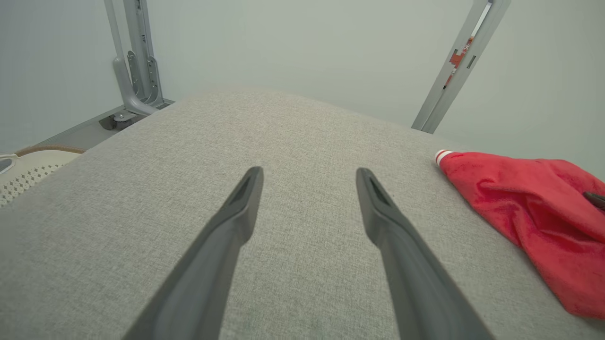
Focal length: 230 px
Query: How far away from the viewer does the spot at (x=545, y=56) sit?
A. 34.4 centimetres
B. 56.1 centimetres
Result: B.
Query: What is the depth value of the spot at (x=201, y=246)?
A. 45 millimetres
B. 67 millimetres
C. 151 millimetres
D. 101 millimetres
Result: B.
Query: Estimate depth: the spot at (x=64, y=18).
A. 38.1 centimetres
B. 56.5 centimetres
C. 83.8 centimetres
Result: B.
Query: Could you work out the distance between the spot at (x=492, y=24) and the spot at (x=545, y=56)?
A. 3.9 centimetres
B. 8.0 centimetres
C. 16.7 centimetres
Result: C.
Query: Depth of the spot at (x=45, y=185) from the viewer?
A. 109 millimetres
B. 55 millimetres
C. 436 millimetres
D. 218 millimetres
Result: D.
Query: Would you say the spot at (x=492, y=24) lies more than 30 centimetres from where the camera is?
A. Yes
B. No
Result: A.
